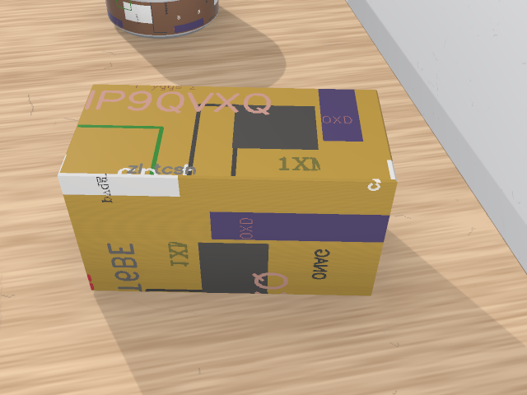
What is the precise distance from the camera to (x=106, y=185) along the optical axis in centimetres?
22.8

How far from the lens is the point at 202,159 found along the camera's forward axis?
231 millimetres

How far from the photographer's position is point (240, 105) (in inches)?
10.13

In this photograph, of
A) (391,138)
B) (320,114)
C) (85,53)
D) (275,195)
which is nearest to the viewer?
(275,195)

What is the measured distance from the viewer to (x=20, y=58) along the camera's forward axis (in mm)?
416

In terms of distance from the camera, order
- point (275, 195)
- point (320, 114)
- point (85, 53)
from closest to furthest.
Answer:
point (275, 195)
point (320, 114)
point (85, 53)

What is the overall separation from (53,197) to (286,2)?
26.3 cm

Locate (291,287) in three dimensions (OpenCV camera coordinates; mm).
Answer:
(12, 40, 270)

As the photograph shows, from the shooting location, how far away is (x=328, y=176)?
8.88 inches

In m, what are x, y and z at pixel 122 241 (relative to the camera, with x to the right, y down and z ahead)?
(-0.059, 0.018, 0.250)

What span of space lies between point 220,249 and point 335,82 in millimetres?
190

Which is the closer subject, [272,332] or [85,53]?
[272,332]

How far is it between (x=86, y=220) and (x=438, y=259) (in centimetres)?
16.5

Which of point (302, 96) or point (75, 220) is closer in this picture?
point (75, 220)

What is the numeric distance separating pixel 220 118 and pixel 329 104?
0.05 metres

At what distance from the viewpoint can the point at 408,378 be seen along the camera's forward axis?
245 mm

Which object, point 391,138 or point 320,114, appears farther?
point 391,138

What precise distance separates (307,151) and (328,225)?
31 millimetres

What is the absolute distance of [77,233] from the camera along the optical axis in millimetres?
246

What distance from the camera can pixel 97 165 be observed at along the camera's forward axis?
22.8cm

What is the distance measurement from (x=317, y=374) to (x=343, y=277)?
0.04 meters

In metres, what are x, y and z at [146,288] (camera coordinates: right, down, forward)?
(-0.053, 0.041, 0.271)

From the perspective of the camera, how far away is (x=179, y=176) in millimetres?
225
